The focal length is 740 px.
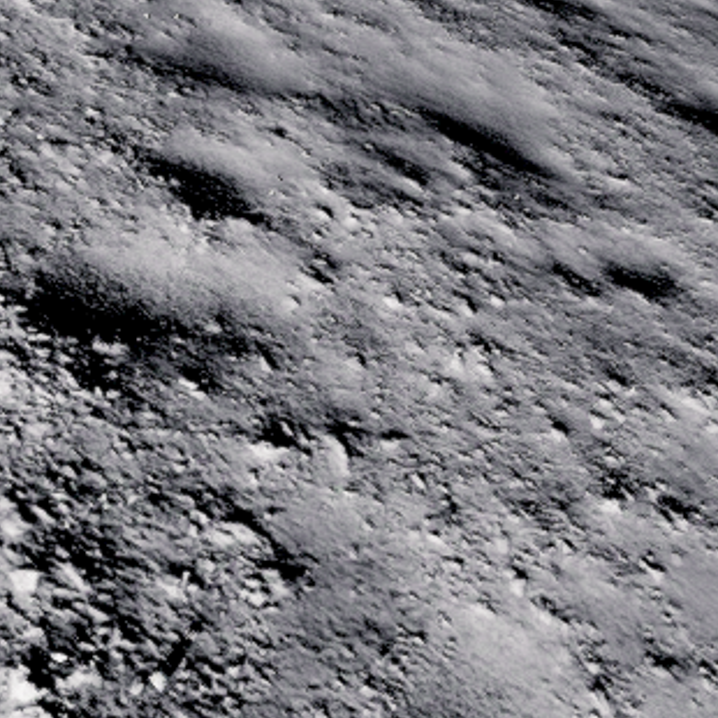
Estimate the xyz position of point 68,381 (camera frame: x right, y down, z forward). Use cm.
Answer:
(-103, 8, 256)

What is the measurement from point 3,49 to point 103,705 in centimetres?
352

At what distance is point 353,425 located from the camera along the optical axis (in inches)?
109

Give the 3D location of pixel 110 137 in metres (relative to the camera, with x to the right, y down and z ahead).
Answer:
(-1.25, -1.10, 3.62)

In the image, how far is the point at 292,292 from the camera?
3.20m

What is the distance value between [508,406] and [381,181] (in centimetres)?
156

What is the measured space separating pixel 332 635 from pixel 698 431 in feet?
6.44

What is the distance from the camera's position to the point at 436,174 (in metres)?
4.22

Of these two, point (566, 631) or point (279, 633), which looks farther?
point (566, 631)

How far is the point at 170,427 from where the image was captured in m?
2.54

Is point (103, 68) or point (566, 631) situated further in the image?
point (103, 68)

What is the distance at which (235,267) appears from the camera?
10.5 feet

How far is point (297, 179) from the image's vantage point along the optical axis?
3808mm

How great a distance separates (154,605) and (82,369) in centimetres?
93

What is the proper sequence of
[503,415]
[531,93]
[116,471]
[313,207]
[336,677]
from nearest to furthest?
[336,677] < [116,471] < [503,415] < [313,207] < [531,93]

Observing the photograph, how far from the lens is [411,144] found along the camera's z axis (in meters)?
4.38

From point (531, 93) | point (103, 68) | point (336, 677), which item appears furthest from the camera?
point (531, 93)

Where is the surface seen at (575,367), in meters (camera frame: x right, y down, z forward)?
(0.95, 0.04, 3.37)

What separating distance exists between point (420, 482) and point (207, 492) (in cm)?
77

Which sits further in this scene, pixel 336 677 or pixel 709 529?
pixel 709 529

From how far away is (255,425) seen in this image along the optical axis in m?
2.65

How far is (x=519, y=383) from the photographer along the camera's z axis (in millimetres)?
3196

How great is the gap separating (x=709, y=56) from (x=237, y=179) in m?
5.40
